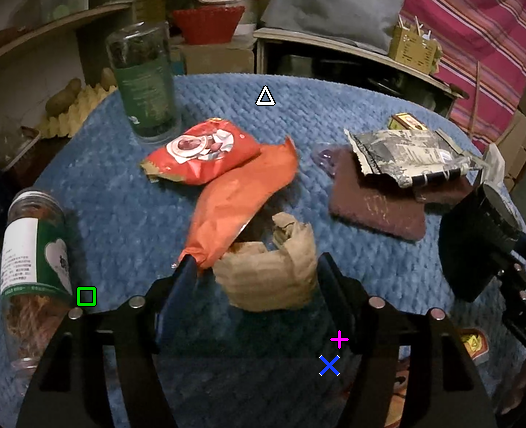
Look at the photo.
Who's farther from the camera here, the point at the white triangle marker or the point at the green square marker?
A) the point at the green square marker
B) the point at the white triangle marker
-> B) the point at the white triangle marker
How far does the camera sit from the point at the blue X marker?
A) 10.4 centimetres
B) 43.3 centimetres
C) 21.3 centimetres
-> A) 10.4 centimetres
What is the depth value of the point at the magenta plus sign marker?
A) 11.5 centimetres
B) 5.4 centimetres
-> A) 11.5 centimetres
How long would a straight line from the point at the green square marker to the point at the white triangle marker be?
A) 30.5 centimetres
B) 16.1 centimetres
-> A) 30.5 centimetres
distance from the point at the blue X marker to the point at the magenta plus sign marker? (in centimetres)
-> 1.8 centimetres.
